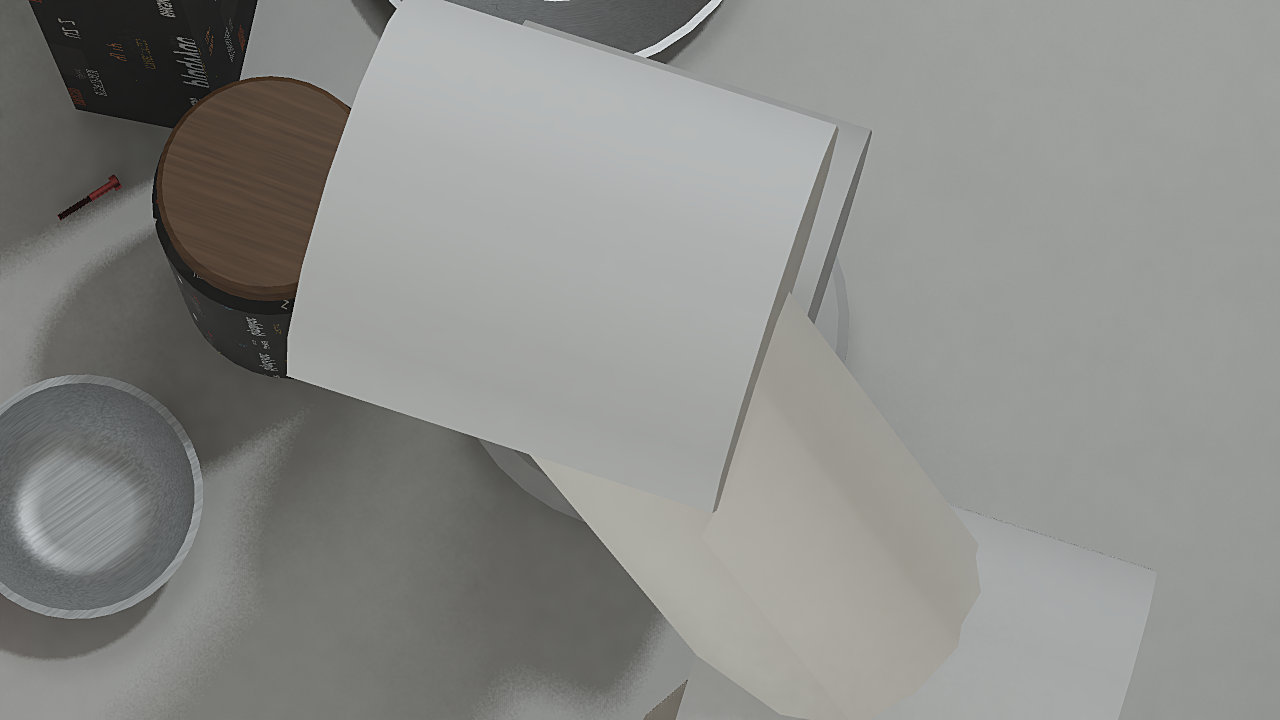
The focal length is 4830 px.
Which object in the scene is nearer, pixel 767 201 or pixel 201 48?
pixel 767 201

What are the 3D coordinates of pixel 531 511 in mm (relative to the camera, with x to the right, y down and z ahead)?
(-38, 54, 1713)

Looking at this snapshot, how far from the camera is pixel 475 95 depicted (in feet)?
4.020

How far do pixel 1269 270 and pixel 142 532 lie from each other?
16.26 inches

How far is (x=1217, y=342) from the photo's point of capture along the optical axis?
1.727 metres

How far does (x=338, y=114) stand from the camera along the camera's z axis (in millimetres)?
1606

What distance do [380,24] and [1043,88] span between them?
241mm

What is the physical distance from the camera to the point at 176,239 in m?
1.598

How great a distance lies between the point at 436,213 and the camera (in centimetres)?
121.4

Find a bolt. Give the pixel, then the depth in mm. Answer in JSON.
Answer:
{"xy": [93, 196], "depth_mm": 1732}

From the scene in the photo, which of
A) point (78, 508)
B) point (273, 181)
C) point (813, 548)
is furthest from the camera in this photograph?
point (78, 508)

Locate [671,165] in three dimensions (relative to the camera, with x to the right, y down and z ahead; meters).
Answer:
(0.008, -0.049, 1.221)

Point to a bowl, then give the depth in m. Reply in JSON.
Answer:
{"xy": [92, 496], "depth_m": 1.710}

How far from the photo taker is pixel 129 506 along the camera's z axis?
170.9 cm

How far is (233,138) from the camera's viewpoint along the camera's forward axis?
5.263ft

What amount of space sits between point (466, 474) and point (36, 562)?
155 mm

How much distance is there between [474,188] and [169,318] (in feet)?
1.732

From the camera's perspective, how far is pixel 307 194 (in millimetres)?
1600

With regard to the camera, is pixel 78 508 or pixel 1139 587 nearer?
pixel 1139 587
